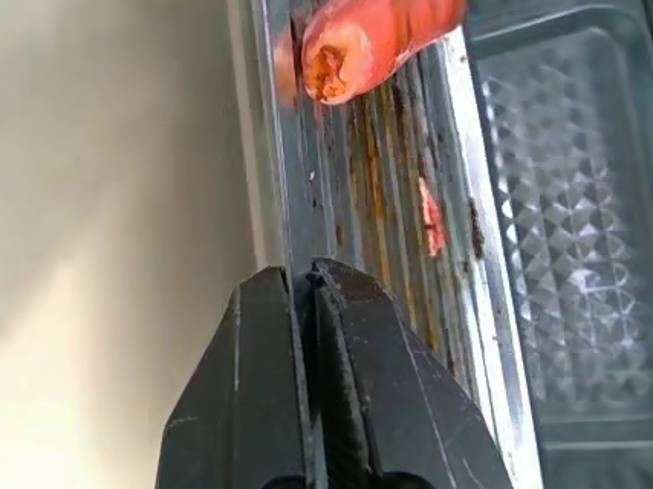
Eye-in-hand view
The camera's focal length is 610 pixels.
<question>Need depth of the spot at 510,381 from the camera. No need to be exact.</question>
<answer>Roughly 26 cm from the viewpoint.</answer>
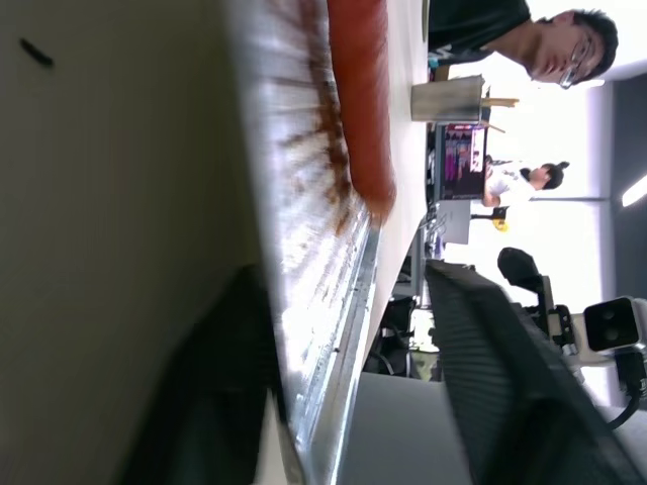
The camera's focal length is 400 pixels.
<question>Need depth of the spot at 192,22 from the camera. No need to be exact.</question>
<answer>Roughly 8 cm from the viewpoint.</answer>
